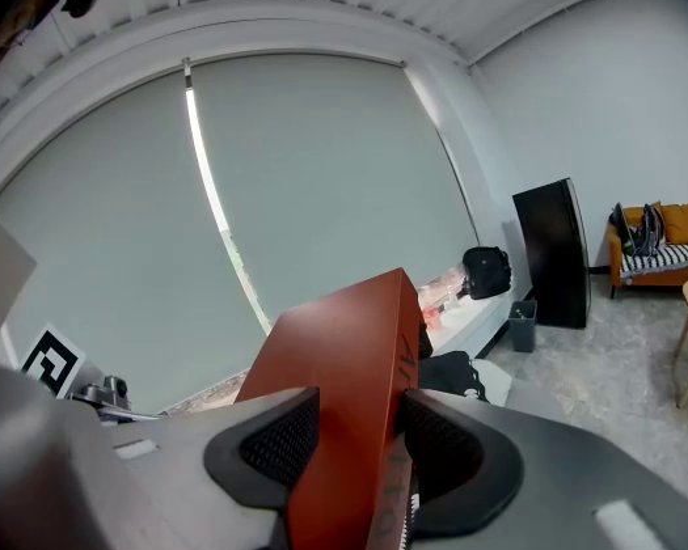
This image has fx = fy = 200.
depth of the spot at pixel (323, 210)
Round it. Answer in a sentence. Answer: I'd estimate 102 cm.
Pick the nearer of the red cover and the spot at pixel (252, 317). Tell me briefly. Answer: The red cover.
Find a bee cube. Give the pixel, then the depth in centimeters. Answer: I don't see any bee cube in this image.
